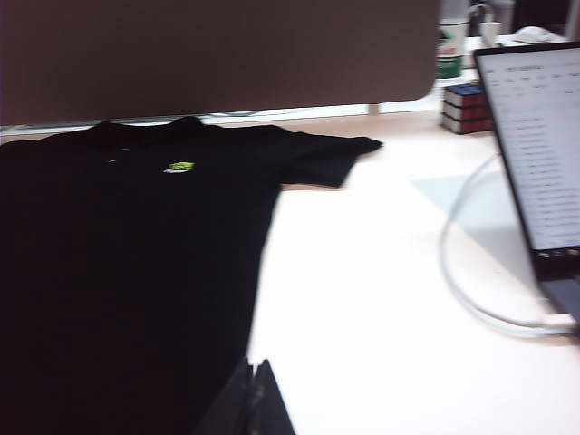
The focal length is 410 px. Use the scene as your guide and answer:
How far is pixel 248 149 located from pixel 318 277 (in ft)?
1.069

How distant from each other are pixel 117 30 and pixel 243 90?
0.210 metres

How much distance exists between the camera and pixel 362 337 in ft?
0.959

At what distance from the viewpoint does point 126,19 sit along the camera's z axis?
2.074 ft

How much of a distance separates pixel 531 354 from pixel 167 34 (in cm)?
63.6

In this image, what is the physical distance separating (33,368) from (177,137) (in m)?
0.462

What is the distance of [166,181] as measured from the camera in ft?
1.751

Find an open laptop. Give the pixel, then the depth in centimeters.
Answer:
(534, 145), 32.2 centimeters

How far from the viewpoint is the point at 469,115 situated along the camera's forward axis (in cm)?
60.4

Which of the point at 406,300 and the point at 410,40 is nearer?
the point at 406,300

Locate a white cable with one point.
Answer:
(457, 291)

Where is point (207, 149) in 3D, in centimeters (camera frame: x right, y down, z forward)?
(-13.3, -10.1, 62.9)

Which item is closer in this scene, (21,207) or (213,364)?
(213,364)

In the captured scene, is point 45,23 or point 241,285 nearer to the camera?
point 241,285

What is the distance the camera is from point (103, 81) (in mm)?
693

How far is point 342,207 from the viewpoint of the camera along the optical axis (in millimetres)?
457

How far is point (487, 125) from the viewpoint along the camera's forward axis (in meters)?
0.616

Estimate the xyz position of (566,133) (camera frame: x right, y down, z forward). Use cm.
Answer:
(21.1, -6.4, 32.1)

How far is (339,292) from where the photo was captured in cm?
33.5
